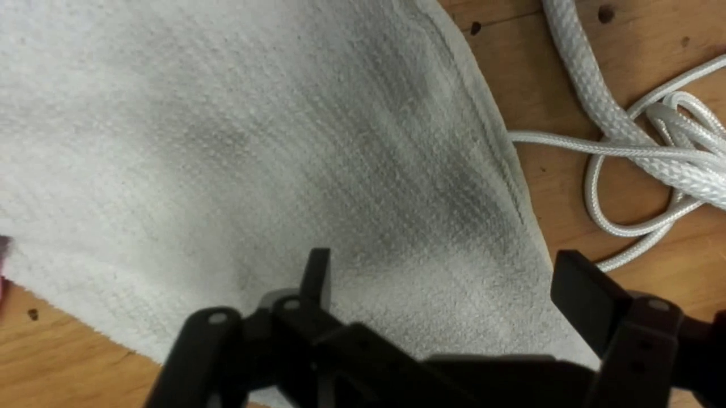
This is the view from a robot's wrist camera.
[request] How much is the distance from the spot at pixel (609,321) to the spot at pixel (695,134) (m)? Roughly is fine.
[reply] Roughly 0.16 meters
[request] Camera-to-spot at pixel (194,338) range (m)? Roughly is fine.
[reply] Roughly 0.10 meters
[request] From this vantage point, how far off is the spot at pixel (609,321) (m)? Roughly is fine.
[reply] Roughly 0.12 meters
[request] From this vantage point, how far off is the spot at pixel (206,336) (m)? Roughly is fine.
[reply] Roughly 0.10 meters
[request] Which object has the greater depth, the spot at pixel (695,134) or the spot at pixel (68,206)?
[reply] The spot at pixel (695,134)
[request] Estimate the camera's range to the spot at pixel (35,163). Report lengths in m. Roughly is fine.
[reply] Roughly 0.16 meters
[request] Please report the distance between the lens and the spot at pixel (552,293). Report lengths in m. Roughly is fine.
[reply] Roughly 0.16 meters
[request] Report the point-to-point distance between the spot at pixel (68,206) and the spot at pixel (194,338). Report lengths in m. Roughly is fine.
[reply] Roughly 0.11 meters
